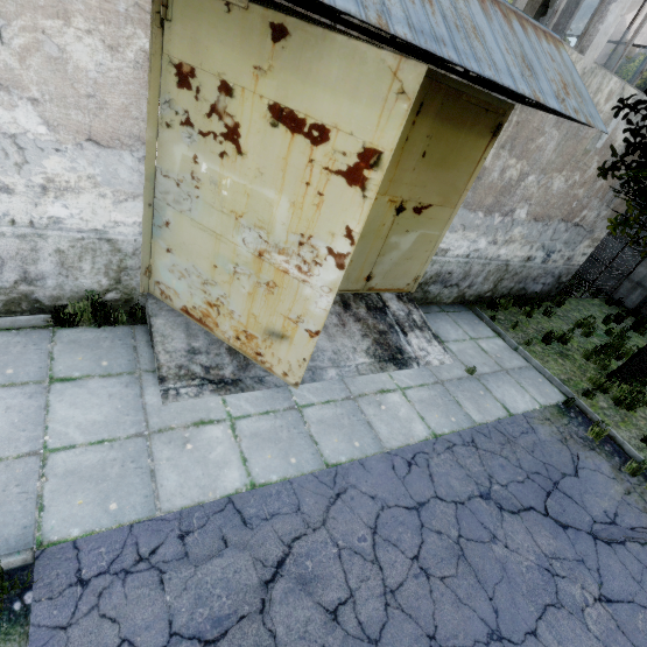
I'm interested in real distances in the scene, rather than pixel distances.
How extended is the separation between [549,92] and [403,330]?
4.41m

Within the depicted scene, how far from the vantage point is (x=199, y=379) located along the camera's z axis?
5.18 m

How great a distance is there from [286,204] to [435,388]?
14.6 feet

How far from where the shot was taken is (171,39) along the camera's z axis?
384 centimetres

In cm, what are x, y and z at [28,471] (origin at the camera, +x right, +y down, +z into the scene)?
(-294, 148, 368)

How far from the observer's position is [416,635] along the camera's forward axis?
3.67 m

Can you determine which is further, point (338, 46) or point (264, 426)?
point (264, 426)

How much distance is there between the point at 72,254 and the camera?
16.1 feet

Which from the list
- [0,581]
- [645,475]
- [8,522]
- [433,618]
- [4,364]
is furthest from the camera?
[645,475]

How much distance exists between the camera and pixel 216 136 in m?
4.08

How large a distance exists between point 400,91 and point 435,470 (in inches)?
184

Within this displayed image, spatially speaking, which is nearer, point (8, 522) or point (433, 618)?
point (8, 522)

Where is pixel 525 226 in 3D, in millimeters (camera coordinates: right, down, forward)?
(4800, -2306, 8968)

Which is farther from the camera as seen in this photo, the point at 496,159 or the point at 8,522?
the point at 496,159

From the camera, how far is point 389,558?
4162 millimetres

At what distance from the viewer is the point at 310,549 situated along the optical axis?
3968 millimetres

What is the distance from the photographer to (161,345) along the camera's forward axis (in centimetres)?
527

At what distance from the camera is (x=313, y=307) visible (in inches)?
174

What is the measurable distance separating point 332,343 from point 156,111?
425cm

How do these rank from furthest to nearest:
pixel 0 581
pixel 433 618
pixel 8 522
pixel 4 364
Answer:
1. pixel 4 364
2. pixel 433 618
3. pixel 8 522
4. pixel 0 581

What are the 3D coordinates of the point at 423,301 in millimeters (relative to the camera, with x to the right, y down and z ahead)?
(2442, -541, 9157)

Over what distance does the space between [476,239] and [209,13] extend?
6.79m

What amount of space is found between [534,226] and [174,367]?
874 centimetres
